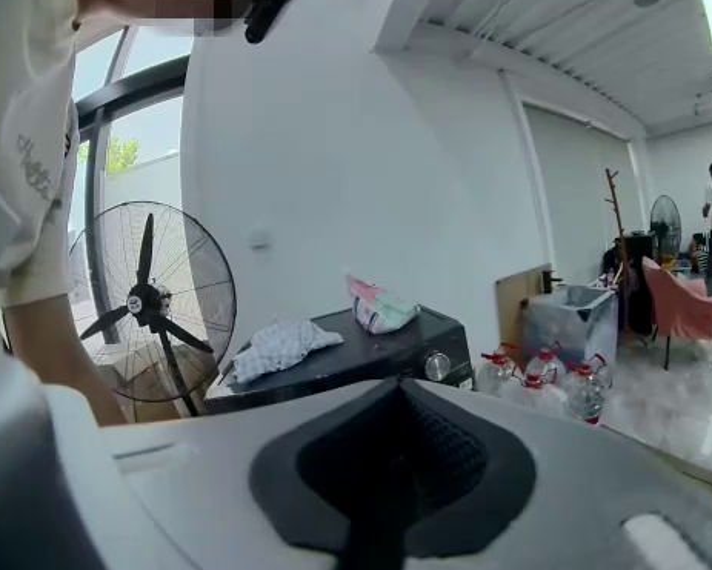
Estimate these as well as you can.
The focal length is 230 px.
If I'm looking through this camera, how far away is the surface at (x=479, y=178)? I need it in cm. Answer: 127.3 cm
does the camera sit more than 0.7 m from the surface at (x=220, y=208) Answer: yes
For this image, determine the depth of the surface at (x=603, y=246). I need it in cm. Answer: 184.4 cm
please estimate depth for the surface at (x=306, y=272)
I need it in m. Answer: 1.171 m
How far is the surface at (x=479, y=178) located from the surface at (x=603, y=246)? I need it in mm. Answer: 2264 mm
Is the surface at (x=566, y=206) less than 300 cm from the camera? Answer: yes
